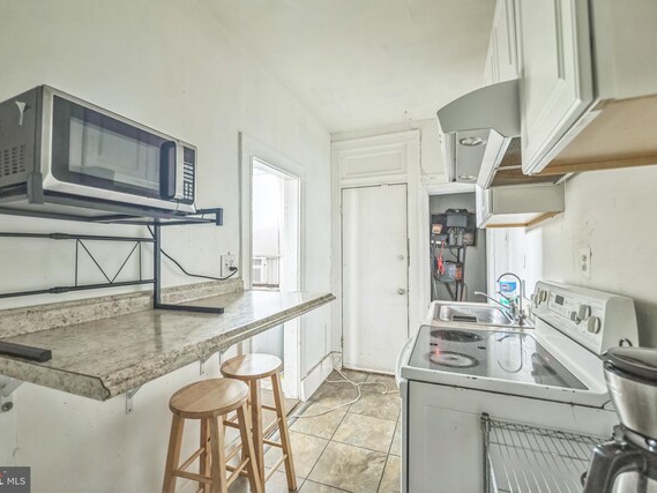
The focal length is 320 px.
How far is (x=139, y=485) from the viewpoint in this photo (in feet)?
4.27

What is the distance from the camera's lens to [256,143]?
222 cm

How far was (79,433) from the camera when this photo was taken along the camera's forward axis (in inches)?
43.0

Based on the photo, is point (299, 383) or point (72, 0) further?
point (299, 383)

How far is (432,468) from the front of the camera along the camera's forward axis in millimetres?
1185

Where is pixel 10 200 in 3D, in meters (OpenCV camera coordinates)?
(-0.75, -0.11, 0.73)

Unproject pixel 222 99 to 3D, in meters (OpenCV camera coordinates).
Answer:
(-0.65, -0.89, 1.91)

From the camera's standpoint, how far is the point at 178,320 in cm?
108

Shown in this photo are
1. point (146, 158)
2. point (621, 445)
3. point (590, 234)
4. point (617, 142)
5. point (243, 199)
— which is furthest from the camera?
point (243, 199)

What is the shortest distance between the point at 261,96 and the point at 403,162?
1723mm

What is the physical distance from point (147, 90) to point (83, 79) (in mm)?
287

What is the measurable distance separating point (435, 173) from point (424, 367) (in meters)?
2.49

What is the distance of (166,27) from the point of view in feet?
5.02

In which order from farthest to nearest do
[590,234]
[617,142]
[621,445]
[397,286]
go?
[397,286] → [590,234] → [617,142] → [621,445]

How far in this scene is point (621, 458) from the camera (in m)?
0.49

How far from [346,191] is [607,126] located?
3.07 meters

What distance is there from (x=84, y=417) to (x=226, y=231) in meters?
1.10

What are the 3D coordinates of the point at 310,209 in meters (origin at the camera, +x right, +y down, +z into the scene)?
(-0.19, -0.36, 3.10)

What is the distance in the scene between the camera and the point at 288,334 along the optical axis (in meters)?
2.89

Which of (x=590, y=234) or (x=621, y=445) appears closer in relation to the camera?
(x=621, y=445)

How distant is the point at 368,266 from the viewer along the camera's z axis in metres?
3.58

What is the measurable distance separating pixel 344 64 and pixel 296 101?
0.67m
